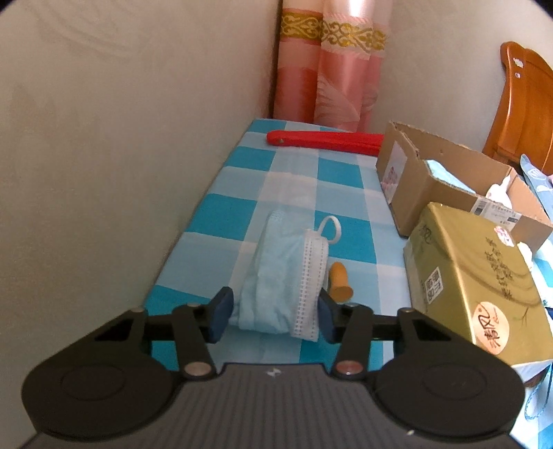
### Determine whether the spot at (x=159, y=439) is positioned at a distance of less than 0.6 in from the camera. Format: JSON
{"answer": false}

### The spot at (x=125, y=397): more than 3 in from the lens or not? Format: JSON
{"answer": false}

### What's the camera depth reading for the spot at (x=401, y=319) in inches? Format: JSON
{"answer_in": 3.3}

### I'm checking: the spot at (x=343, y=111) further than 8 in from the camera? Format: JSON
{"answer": true}

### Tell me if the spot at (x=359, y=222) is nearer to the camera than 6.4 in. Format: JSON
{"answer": false}

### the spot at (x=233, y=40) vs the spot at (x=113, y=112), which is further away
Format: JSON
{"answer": "spot at (x=233, y=40)"}

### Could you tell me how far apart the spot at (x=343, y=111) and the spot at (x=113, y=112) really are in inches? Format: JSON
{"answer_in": 17.1}

